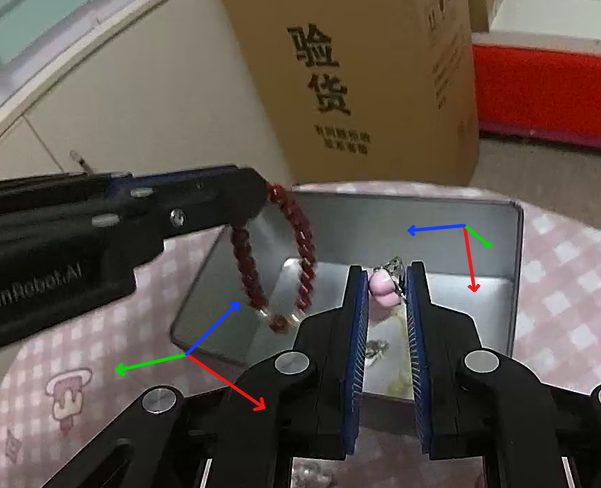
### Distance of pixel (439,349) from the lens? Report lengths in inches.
Depth: 3.3 inches.

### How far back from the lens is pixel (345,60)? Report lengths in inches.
Depth: 31.0 inches.

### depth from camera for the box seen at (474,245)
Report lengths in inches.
The depth is 7.9 inches.

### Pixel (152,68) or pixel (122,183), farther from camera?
Probably pixel (152,68).

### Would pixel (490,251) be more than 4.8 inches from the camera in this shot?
yes

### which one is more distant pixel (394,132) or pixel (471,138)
Pixel (471,138) is more distant.

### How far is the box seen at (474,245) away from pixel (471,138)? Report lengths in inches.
Estimated: 39.8 inches.

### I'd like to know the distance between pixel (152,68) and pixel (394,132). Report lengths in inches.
About 20.9 inches apart.

